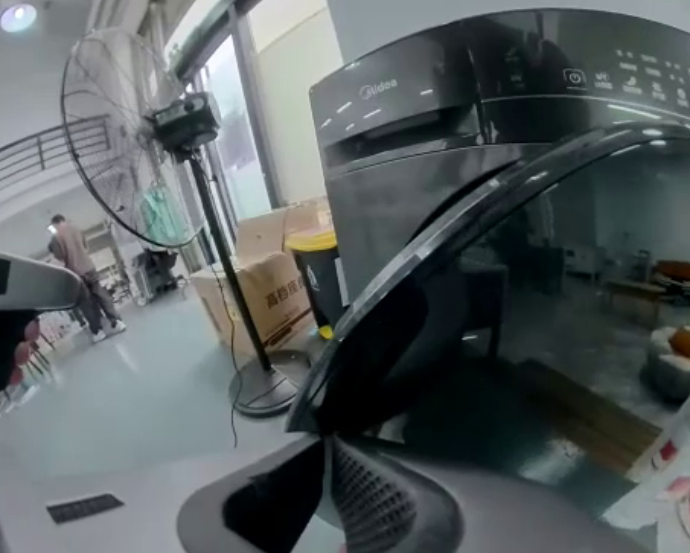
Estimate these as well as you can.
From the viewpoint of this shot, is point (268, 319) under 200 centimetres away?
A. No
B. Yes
B

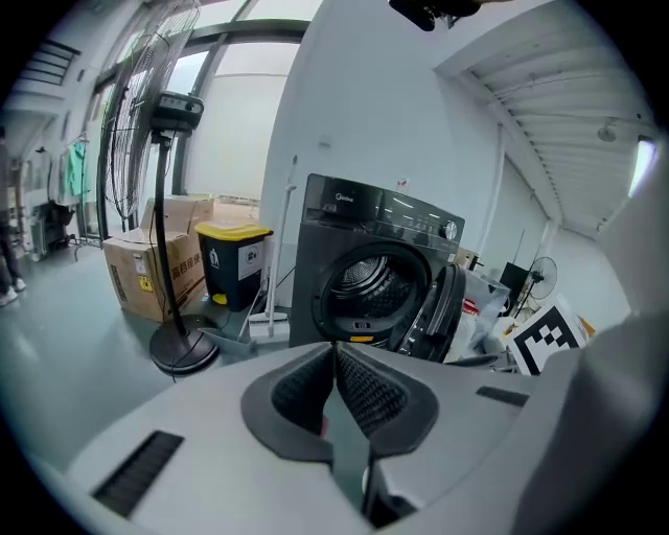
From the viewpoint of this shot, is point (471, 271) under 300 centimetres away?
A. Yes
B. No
A

